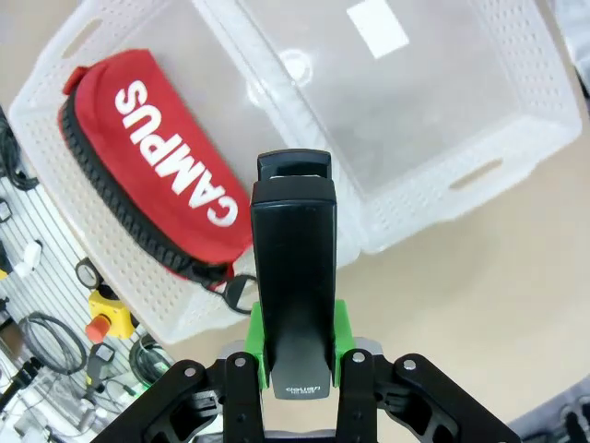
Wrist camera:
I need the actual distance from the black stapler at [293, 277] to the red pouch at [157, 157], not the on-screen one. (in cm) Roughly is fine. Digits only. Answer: 19
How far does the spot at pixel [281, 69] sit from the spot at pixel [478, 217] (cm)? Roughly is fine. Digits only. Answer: 24
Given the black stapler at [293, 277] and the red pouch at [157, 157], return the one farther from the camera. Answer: red pouch
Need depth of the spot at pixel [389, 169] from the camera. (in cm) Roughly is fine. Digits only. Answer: 29
